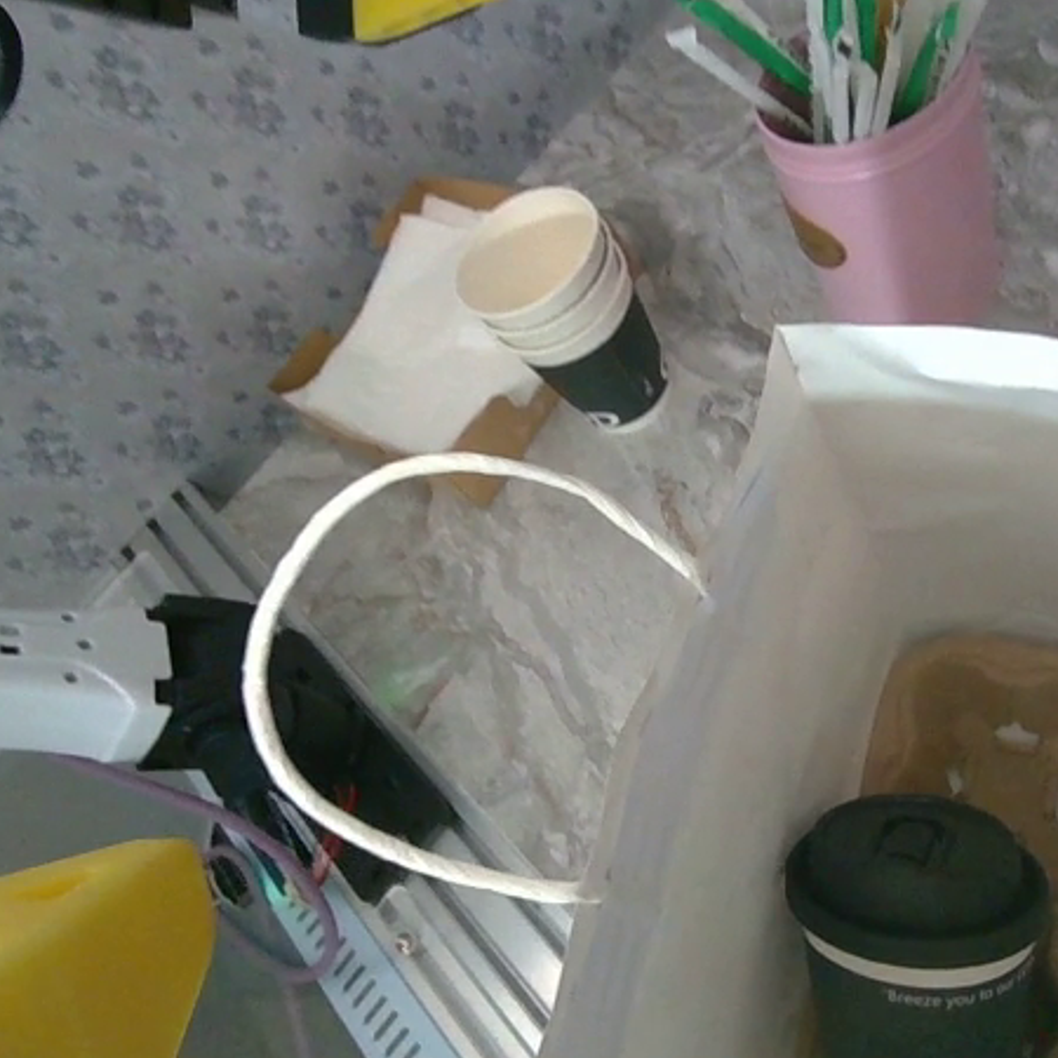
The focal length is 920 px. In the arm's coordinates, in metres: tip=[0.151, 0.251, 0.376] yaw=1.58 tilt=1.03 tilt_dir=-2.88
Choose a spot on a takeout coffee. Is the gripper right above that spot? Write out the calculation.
Takeout coffee: pixel (920, 918)
Going straight down, the gripper lands at: (954, 1000)
Error right in the picture ≈ -0.006 m
Error up in the picture ≈ 0.023 m
Picture right, in the arm's axes = (cos(yaw), sin(yaw)) = (cos(1.58), sin(1.58)) = (-0.009, 1.000)
Picture up, in the arm's axes = (-sin(yaw), cos(yaw)) = (-1.000, -0.009)
Move = error right × picture right + error up × picture up = -0.006 × (-0.009, 1.000) + 0.023 × (-1.000, -0.009) = (-0.023, -0.006) m
Goal = tip + move = (0.151, 0.251) + (-0.023, -0.006) = (0.128, 0.245) m
Length of the move = √((-0.023)² + (-0.006)²) = 0.024 m
Lined up (within 0.02 m)? 0.024 ≥ 0.02, so no
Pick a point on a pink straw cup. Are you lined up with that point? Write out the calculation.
Pink straw cup: pixel (904, 189)
Going straight down, the gripper lands at: (954, 1000)
Error right in the picture ≈ 0.038 m, after correcting for the viewing angle (in raw pixels, the point is left of the landing spot)
Error up in the picture ≈ 0.345 m
Picture right, in the arm's axes = (cos(yaw), sin(yaw)) = (cos(1.58), sin(1.58)) = (-0.009, 1.000)
Picture up, in the arm's axes = (-sin(yaw), cos(yaw)) = (-1.000, -0.009)
Move = error right × picture right + error up × picture up = 0.038 × (-0.009, 1.000) + 0.345 × (-1.000, -0.009) = (-0.345, 0.035) m
Goal = tip + move = (0.151, 0.251) + (-0.345, 0.035) = (-0.194, 0.286) m
Length of the move = √((-0.345)² + 0.035²) = 0.347 m
Lined up (within 0.02 m)? 0.347 ≥ 0.02, so no
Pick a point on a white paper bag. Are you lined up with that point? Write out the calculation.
White paper bag: pixel (998, 469)
Going straight down, the gripper lands at: (954, 1000)
Error right in the picture ≈ 0.045 m
Error up in the picture ≈ 0.132 m
Picture right, in the arm's axes = (cos(yaw), sin(yaw)) = (cos(1.58), sin(1.58)) = (-0.009, 1.000)
Picture up, in the arm's axes = (-sin(yaw), cos(yaw)) = (-1.000, -0.009)
Move = error right × picture right + error up × picture up = 0.045 × (-0.009, 1.000) + 0.132 × (-1.000, -0.009) = (-0.132, 0.044) m
Goal = tip + move = (0.151, 0.251) + (-0.132, 0.044) = (0.019, 0.295) m
Length of the move = √((-0.132)² + 0.044²) = 0.139 m
Lined up (within 0.02 m)? 0.139 ≥ 0.02, so no
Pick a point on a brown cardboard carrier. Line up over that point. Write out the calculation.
Brown cardboard carrier: pixel (998, 718)
Going straight down, the gripper lands at: (954, 1000)
Error right in the picture ≈ 0.027 m
Error up in the picture ≈ 0.119 m
Picture right, in the arm's axes = (cos(yaw), sin(yaw)) = (cos(1.58), sin(1.58)) = (-0.009, 1.000)
Picture up, in the arm's axes = (-sin(yaw), cos(yaw)) = (-1.000, -0.009)
Move = error right × picture right + error up × picture up = 0.027 × (-0.009, 1.000) + 0.119 × (-1.000, -0.009) = (-0.119, 0.026) m
Goal = tip + move = (0.151, 0.251) + (-0.119, 0.026) = (0.032, 0.277) m
Length of the move = √((-0.119)² + 0.026²) = 0.122 m
Lined up already (within 0.02 m)? 0.122 ≥ 0.02, so no
